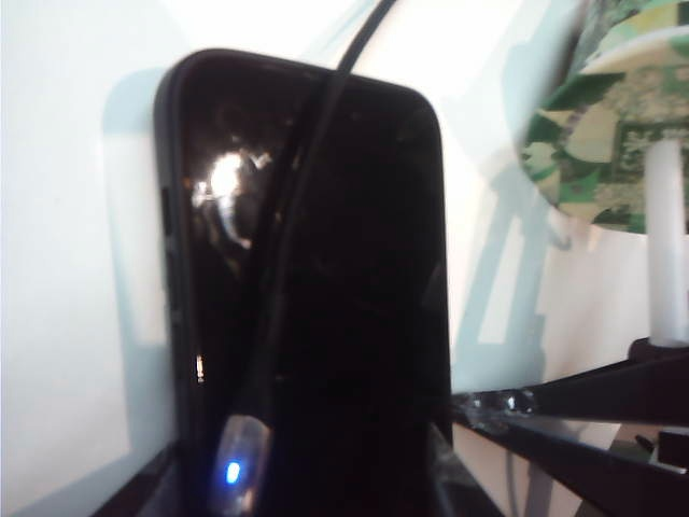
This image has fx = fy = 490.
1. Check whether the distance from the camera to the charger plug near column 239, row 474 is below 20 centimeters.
Yes.
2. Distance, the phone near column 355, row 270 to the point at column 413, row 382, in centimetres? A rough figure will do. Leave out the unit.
3
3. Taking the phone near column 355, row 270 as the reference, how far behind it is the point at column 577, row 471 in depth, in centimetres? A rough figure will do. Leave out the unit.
2
